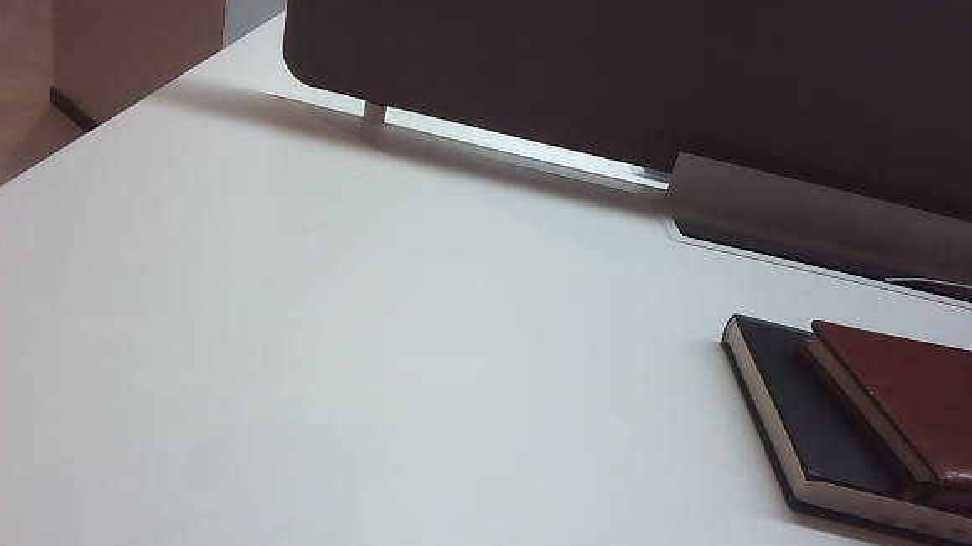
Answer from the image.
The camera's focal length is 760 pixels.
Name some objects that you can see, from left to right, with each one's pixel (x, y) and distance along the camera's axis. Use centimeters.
black notebook: [825, 463], 39.1 cm
brown leather notebook: [915, 396], 43.0 cm

